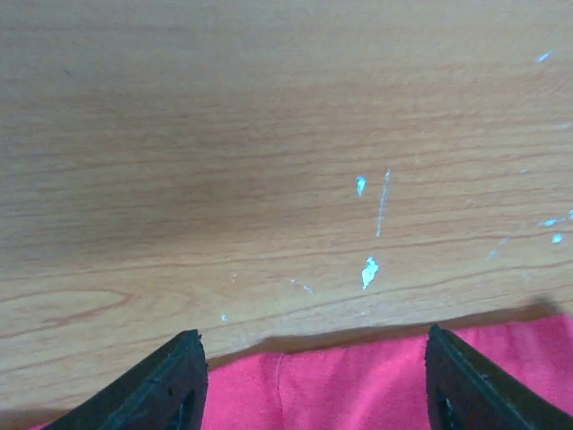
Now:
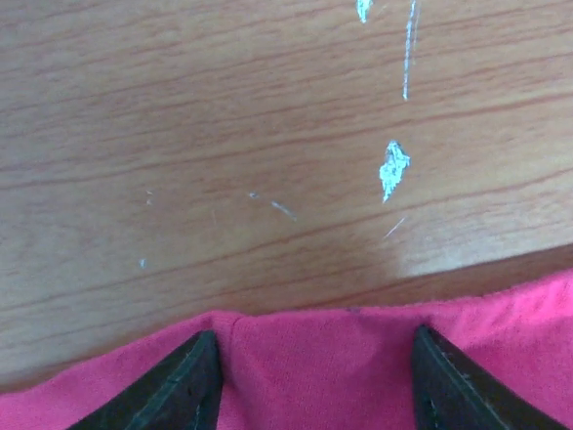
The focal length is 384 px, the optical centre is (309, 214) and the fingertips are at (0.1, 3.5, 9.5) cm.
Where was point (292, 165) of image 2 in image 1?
[316, 266]
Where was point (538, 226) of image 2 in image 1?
[441, 307]
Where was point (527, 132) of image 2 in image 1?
[436, 257]
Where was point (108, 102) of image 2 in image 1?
[220, 223]
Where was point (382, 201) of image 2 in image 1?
[362, 289]
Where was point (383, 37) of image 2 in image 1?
[369, 204]
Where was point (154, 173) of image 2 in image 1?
[239, 264]
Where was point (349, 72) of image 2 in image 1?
[351, 220]
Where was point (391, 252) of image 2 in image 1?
[366, 317]
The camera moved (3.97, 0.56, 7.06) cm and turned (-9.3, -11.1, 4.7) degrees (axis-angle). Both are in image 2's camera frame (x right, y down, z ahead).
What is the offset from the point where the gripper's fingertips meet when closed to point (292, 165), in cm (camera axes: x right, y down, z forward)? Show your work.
Same point in image 1: (316, 266)
Lens distortion: small
With the camera's turn undone = (316, 266) rotated by (9.3, 11.1, -4.7) degrees = (393, 200)
Parallax in x = 393 − 292 = 101 px
Pixels from centre = 393 − 309 = 84 px
Depth = (focal length × move right − pixels from centre × move ahead) / parallax = (384 × 3.97 − 84 × 7.06) / 101 = (1524.48 − 593.04) / 101 = 931.44 / 101 = 9.2 cm
Right of the camera = (x − centre x) × depth / focal length = (292 − 309) × 9.2 / 384 = -0.4 cm
Down from the camera = (y − centre y) × depth / focal length = (165 − 214) × 9.2 / 384 = -1.2 cm
Offset = (right, down, depth) − fingertips = (-0.4, -1.2, 9.2) − (0.1, 3.5, 9.5) = (-0.5, -4.7, -0.3) cm
If I closed now, would that point be between the fingertips? no
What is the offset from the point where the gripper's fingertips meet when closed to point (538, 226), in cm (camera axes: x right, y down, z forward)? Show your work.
Same point in image 1: (441, 307)
Lens distortion: small
With the camera's turn undone = (441, 307) rotated by (9.3, 11.1, -4.7) degrees = (532, 233)
Parallax in y = 233 − 226 = 7 px, too small to triangulate
Depth ≈ 9.3 cm
Right of the camera = (x − centre x) × depth / focal length = (538 − 309) × 9.3 / 384 = 5.5 cm
Down from the camera = (y − centre y) × depth / focal length = (226 − 214) × 9.3 / 384 = 0.3 cm
Offset = (right, down, depth) − fingertips = (5.5, 0.3, 9.3) − (0.1, 3.5, 9.5) = (5.4, -3.2, -0.2) cm
If I closed now, would that point be between the fingertips? no
